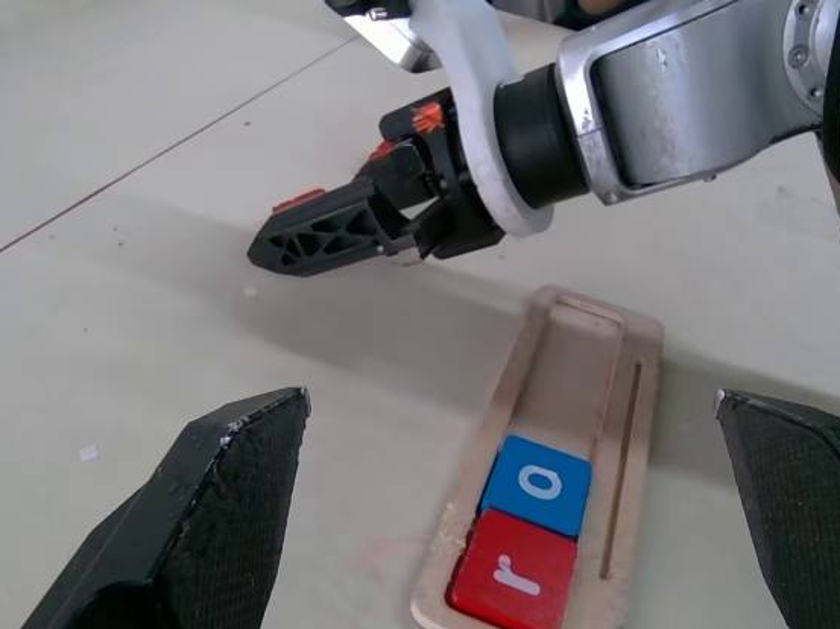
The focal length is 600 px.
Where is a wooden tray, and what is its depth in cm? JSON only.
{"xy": [574, 439], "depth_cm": 21.9}
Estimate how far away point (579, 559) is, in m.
0.183
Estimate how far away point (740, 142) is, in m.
0.178
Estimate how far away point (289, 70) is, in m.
0.397
